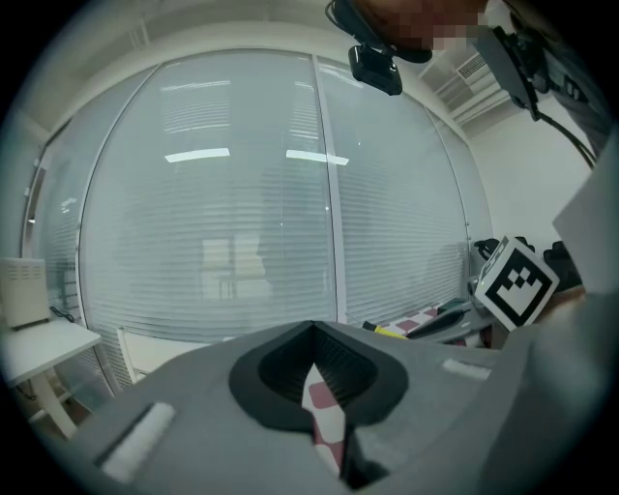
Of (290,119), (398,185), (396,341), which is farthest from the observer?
(398,185)

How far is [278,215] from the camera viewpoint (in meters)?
0.411

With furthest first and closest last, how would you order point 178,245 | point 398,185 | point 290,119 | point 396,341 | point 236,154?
1. point 398,185
2. point 290,119
3. point 236,154
4. point 178,245
5. point 396,341

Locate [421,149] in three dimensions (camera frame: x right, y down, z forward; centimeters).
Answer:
(65.7, -60.2, 65.9)

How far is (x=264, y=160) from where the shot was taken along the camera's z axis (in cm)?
40.8

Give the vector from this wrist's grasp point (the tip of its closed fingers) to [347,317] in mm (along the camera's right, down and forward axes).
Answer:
(105, 170, 326)

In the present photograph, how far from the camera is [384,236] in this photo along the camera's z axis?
515 millimetres

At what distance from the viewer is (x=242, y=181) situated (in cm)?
38.7

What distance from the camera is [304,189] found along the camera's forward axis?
43.8cm

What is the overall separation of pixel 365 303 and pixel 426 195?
630 millimetres

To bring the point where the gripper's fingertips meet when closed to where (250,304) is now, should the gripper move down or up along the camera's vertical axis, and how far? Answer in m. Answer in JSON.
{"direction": "down", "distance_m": 0.102}

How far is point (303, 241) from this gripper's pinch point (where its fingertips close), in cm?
32.8

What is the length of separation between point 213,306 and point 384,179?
758mm

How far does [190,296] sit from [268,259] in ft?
0.825

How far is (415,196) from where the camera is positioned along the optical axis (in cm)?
58.9

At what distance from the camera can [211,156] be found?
0.361 meters

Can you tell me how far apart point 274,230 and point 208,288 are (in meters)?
0.248

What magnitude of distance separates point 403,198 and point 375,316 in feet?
1.661

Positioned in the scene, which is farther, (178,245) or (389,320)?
(389,320)

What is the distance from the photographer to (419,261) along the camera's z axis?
1.845 ft

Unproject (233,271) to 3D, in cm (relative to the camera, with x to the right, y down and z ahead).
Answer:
(-21.6, 6.2, 36.8)

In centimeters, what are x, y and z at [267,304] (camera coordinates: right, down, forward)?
(-12.7, 15.7, 38.7)

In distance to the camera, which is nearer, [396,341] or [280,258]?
[396,341]

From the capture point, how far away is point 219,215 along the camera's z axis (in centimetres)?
36.5

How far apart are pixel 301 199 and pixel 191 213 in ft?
1.073

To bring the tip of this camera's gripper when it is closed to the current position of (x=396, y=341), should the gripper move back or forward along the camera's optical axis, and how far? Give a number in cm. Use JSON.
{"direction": "back", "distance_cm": 4.4}

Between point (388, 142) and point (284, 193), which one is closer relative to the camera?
point (284, 193)
